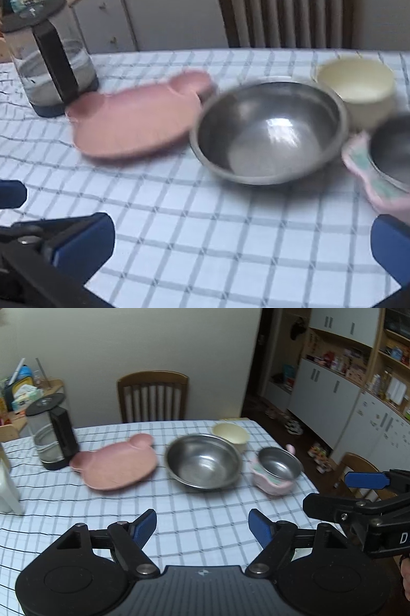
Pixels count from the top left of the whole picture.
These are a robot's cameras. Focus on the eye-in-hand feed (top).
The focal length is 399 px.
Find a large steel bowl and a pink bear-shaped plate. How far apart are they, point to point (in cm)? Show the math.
Large steel bowl: pixel (272, 132), depth ≈ 53.7 cm
Pink bear-shaped plate: pixel (138, 121), depth ≈ 59.9 cm
Offset across the image ≈ 20.1 cm
Depth offset = 59.9 - 53.7 = 6.2 cm
Straight-line distance = √(offset across the image² + depth offset²) = √(20.1² + 6.2²) = 21.0 cm
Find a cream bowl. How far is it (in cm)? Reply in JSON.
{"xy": [359, 84], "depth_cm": 56.9}
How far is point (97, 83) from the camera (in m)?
0.703
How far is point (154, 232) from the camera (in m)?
0.431
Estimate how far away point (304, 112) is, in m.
0.524
